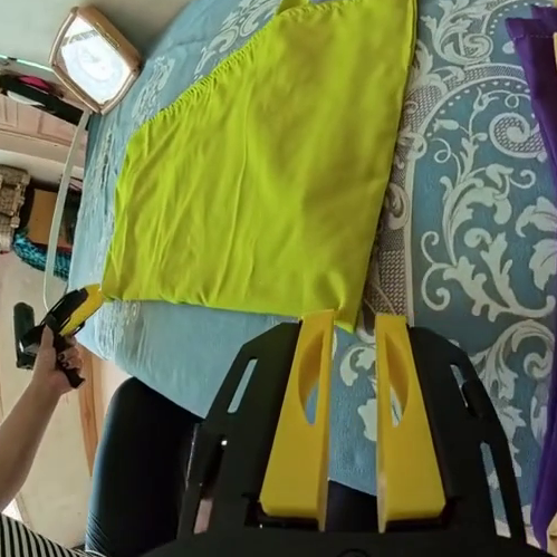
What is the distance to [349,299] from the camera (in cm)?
29.6

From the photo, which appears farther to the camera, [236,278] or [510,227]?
[236,278]

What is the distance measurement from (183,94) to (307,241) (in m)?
0.64

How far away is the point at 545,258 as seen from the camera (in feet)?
0.60

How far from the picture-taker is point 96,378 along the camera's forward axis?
159.58 inches

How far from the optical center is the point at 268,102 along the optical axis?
0.43 metres

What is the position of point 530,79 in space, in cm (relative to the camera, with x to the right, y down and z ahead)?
(19.6, -18.2, 18.4)

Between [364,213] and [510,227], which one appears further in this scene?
[364,213]

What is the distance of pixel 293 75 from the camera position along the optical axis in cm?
40.6

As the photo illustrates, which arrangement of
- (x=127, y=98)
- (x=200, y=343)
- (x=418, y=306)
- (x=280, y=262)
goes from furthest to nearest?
(x=127, y=98), (x=200, y=343), (x=280, y=262), (x=418, y=306)

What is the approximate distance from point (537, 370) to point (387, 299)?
0.14 m

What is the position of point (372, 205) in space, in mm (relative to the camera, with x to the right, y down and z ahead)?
(91, -75, 305)

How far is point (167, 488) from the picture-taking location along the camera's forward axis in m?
0.64

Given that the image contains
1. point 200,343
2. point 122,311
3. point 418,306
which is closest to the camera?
point 418,306

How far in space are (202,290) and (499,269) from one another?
0.41 meters

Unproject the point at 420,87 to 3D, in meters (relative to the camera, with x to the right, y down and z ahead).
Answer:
(0.140, -0.216, 0.294)

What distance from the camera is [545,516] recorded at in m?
0.13

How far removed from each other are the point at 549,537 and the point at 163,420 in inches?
30.84

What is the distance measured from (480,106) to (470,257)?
156 millimetres

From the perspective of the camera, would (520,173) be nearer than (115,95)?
Yes

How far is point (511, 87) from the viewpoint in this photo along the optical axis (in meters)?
0.22

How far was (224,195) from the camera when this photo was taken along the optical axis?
50.2cm

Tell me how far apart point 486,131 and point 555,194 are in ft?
0.30
